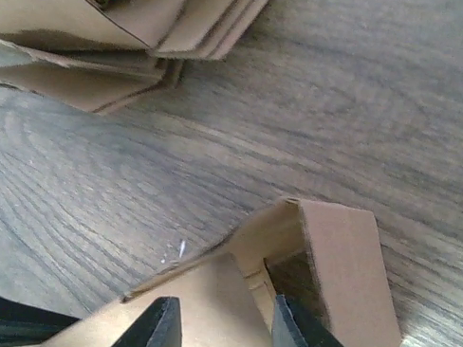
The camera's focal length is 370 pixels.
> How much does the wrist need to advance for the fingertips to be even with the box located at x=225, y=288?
13 mm
